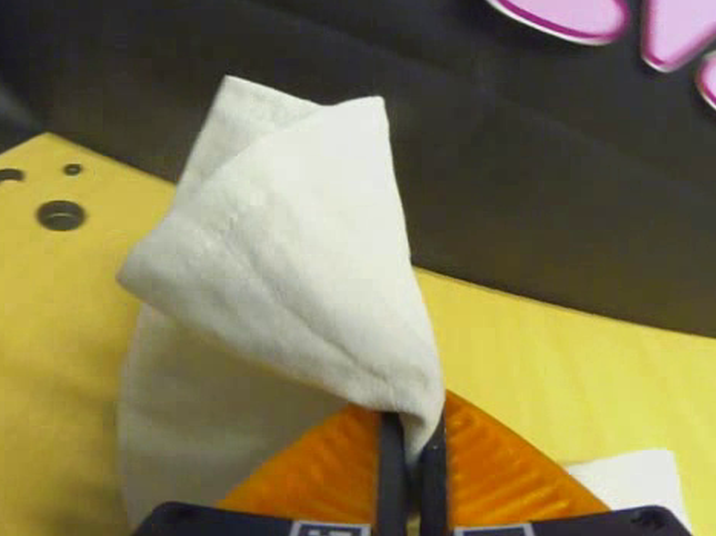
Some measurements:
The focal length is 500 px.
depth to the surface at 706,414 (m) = 0.49
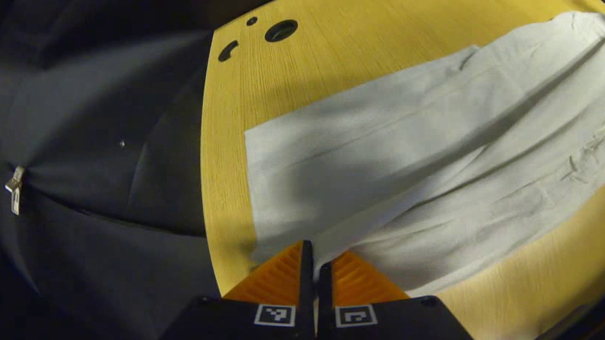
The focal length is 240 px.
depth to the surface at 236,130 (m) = 0.27
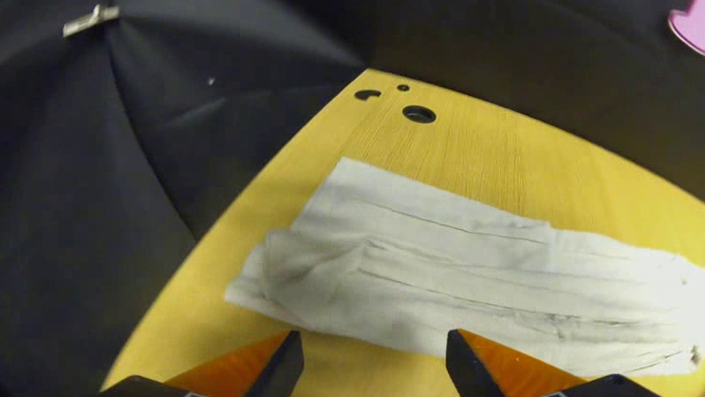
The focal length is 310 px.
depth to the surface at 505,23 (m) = 0.35
